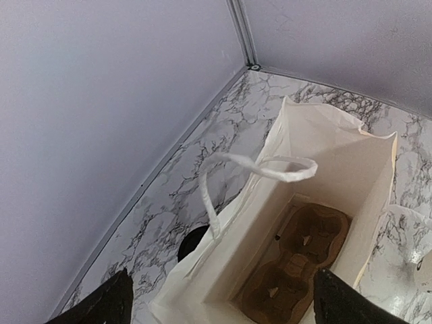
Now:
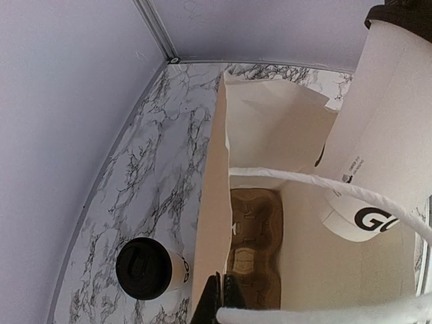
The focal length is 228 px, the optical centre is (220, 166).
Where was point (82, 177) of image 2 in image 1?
[148, 157]
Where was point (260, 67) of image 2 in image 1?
[338, 92]
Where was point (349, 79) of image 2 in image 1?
[416, 120]
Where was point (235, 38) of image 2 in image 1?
[318, 60]
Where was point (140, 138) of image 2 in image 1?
[214, 133]
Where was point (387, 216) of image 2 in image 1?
moved
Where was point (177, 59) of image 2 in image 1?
[258, 66]
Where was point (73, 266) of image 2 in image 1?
[117, 239]
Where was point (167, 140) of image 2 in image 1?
[242, 141]
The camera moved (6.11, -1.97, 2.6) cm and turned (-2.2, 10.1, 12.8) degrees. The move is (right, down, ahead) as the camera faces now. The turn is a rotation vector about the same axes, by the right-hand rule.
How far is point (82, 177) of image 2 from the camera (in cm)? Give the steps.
Match in image 1: (148, 157)
Lens distortion: too large to triangulate
Depth ~ 49.8 cm
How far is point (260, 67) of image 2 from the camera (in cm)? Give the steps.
Match in image 1: (338, 92)
Lens distortion: too large to triangulate
Depth ~ 53.9 cm
